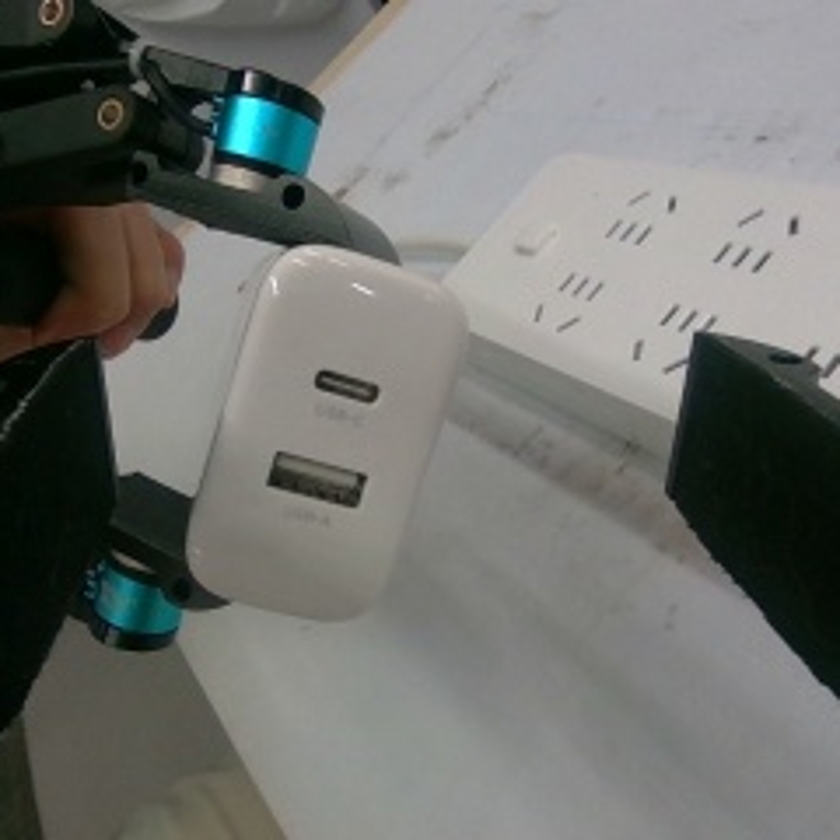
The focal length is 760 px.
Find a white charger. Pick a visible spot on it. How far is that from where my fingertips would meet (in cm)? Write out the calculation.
Where the fingertips would meet: at (391, 463), depth ≈ 11.2 cm
White charger: at (355, 330), depth ≈ 9.4 cm
Forward = object depth - fingertip depth = 9.4 - 11.2 = -1.8 cm
Right of the fingertips ≈ -0.6 cm
Down from the fingertips ≈ -1.7 cm
Straight-line distance = √(forward² + right² + down²) = √((-1.8)² + (-0.6)² + (-1.7)²) = 2.5 cm
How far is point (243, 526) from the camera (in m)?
0.098
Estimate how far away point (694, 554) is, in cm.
20.9
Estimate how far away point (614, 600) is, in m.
0.214
